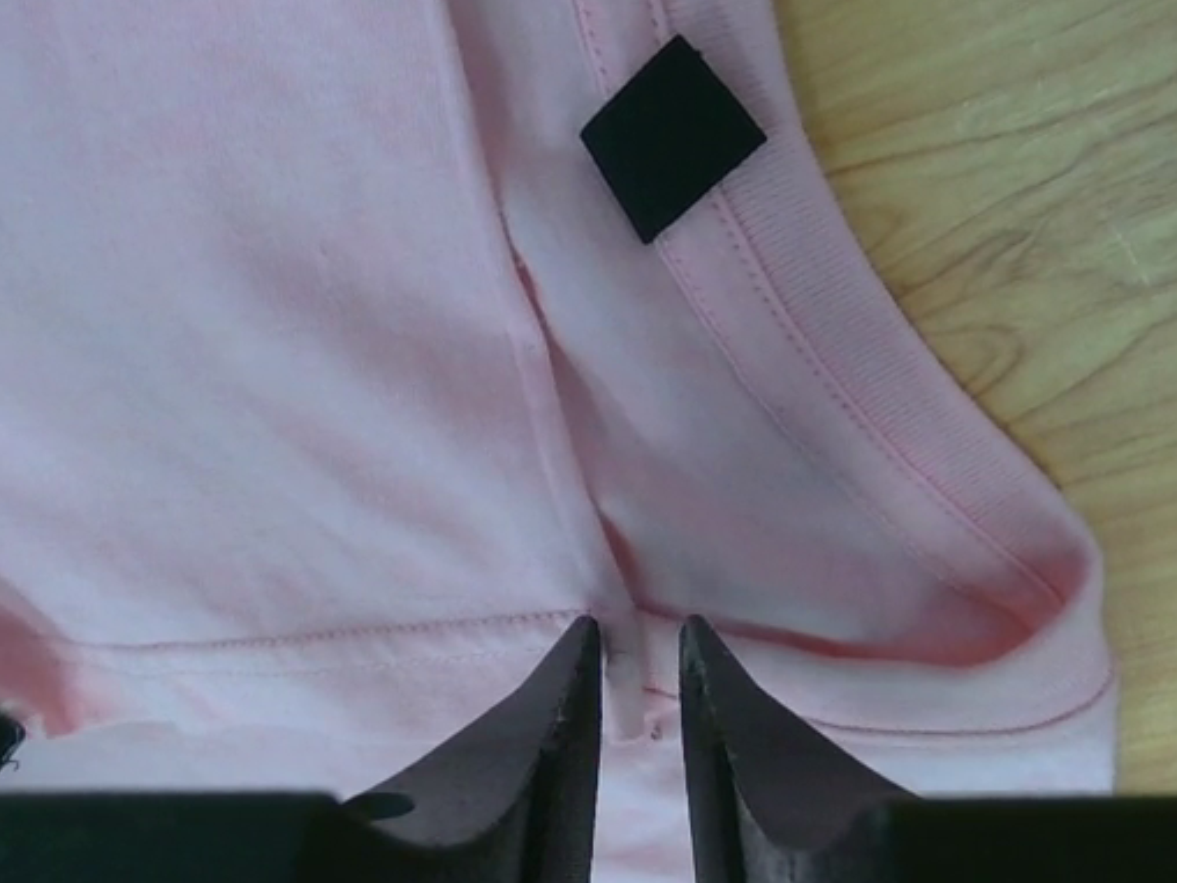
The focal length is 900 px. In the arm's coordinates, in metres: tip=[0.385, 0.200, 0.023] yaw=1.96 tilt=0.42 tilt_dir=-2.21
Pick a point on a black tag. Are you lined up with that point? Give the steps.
Black tag: pixel (670, 135)
Going straight down, the gripper lands at: (647, 633)
Gap right in the image ≈ 0.004 m
Gap up in the image ≈ 0.078 m
Image right, in the arm's axes = (cos(yaw), sin(yaw)) = (cos(1.96), sin(1.96)) = (-0.379, 0.925)
Image up, in the arm's axes = (-sin(yaw), cos(yaw)) = (-0.925, -0.379)
Move = gap right × image right + gap up × image up = 0.004 × (-0.379, 0.925) + 0.078 × (-0.925, -0.379) = (-0.074, -0.026) m
Goal = tip + move = (0.385, 0.200) + (-0.074, -0.026) = (0.311, 0.174) m
Distance to move = √((-0.074)² + (-0.026)²) = 0.078 m
Lined up (within 0.02 m)? 0.078 ≥ 0.02, so no
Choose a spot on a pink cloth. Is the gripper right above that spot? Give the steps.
Pink cloth: pixel (320, 392)
Going straight down, the gripper lands at: (647, 633)
Gap right in the image ≈ -0.050 m
Gap up in the image ≈ 0.041 m
Image right, in the arm's axes = (cos(yaw), sin(yaw)) = (cos(1.96), sin(1.96)) = (-0.379, 0.925)
Image up, in the arm's axes = (-sin(yaw), cos(yaw)) = (-0.925, -0.379)
Move = gap right × image right + gap up × image up = -0.050 × (-0.379, 0.925) + 0.041 × (-0.925, -0.379) = (-0.019, -0.062) m
Goal = tip + move = (0.385, 0.200) + (-0.019, -0.062) = (0.366, 0.138) m
Distance to move = √((-0.019)² + (-0.062)²) = 0.065 m
Lined up (within 0.02 m)? 0.065 ≥ 0.02, so no
